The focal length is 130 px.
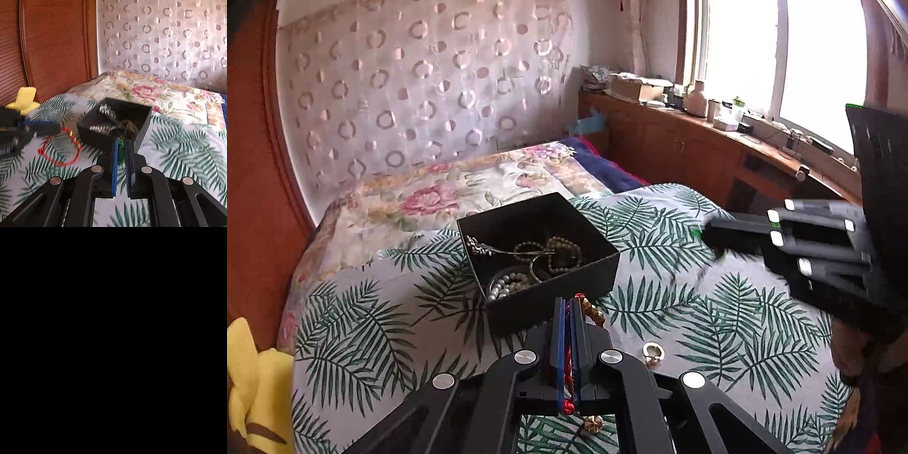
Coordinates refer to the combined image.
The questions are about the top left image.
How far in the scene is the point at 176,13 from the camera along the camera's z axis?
1.324 meters

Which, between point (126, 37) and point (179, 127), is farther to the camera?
point (126, 37)

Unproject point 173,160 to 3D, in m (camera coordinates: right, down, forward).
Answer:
(0.122, 0.098, 0.239)

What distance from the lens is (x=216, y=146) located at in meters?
0.245

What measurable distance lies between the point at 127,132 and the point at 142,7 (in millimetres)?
2072

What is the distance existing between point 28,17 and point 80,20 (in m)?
0.584

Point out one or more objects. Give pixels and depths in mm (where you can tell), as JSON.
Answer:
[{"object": "green-stone necklace", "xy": [120, 150]}, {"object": "box", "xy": [92, 135], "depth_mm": 259}]

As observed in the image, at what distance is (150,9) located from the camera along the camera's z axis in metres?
1.463

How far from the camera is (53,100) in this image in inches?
19.22

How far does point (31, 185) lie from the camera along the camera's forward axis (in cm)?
19.9

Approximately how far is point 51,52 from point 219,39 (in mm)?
2077

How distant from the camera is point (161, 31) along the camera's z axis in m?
1.591

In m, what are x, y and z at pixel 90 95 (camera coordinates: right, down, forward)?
(-0.178, -0.145, 1.030)

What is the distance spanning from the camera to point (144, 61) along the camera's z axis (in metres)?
1.975

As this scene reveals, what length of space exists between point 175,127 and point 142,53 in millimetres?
1903

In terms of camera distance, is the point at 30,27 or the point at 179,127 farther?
the point at 30,27

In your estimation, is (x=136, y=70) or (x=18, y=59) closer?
(x=18, y=59)

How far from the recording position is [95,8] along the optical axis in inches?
68.80
